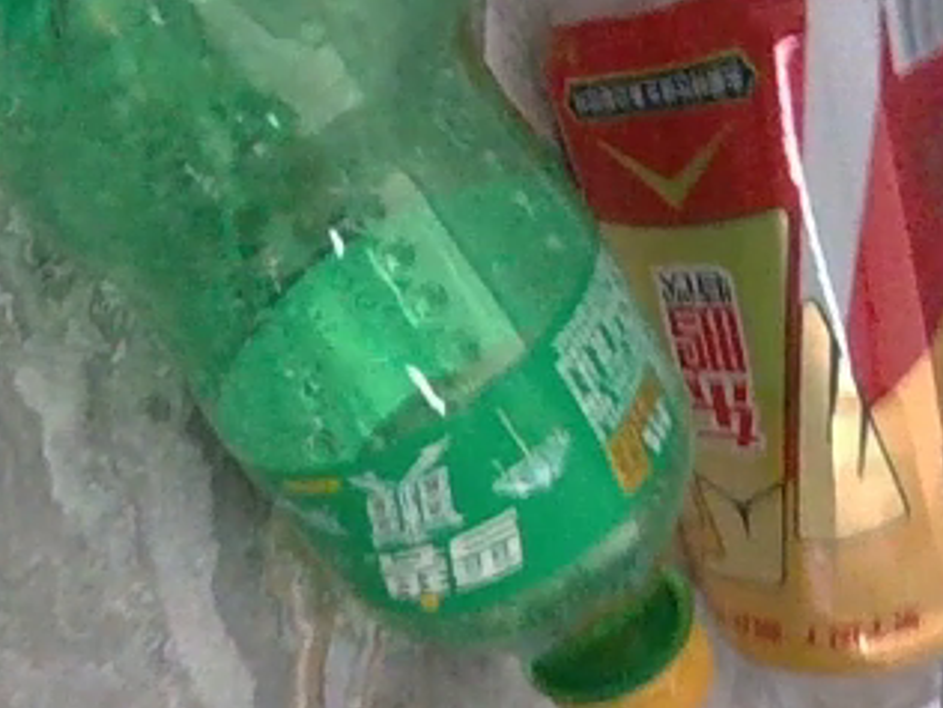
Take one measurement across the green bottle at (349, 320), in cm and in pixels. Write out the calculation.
True size ~ 5.7 cm
Edge pixels: (211, 426), (558, 162)
Size in pixels = sqrt((558 - 211)**2 + (426 - 162)**2) = 436 px
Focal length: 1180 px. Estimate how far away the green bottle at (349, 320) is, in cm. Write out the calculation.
Distance from the camera = focal length * true size / size in pixels = 1180 * 5.7 / 436 = 15.4 cm
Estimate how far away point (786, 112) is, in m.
0.183
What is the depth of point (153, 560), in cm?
18.4
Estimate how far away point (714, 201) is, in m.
0.198
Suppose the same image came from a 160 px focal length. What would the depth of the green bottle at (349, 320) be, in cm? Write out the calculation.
Distance from the camera = focal length * true size / size in pixels = 160 * 5.7 / 436 = 2.1 cm
